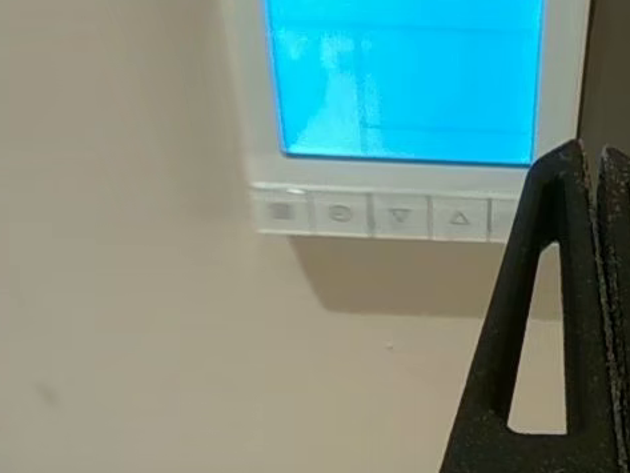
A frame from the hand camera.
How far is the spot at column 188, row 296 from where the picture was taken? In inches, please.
11.7 in

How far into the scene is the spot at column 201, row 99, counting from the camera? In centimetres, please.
24.9 cm

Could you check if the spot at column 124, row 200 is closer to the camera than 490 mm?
Yes

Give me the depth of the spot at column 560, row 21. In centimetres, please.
19.5 cm

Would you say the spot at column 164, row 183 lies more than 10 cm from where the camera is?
Yes

